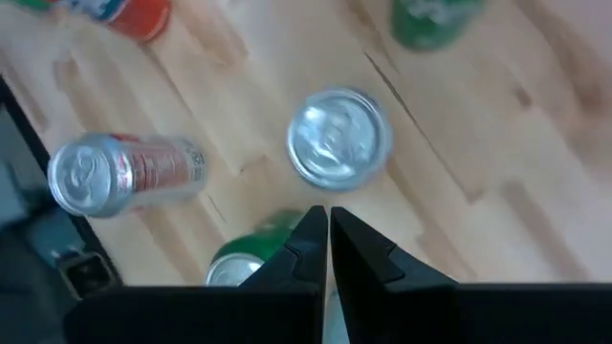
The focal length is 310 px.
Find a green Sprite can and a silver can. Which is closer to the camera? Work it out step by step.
Green Sprite can: at (243, 254), depth ≈ 19.3 cm
Silver can: at (118, 173), depth ≈ 21.7 cm
Compare the depths: 19.3 < 21.7
Closer to the camera: green Sprite can
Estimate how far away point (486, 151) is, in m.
0.266
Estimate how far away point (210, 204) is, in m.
0.329
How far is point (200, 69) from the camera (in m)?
0.323
